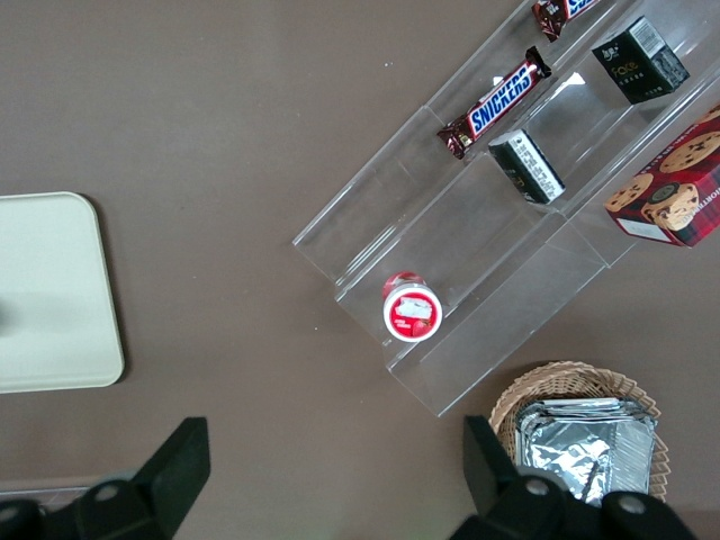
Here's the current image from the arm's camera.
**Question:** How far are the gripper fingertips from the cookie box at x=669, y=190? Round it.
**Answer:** 33 centimeters

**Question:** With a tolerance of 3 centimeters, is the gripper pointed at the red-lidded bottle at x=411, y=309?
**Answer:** no

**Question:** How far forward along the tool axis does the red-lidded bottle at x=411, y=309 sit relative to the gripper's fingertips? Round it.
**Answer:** 25 centimeters

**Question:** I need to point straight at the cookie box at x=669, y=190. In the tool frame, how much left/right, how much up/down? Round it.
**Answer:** right by 25 centimeters, up by 9 centimeters

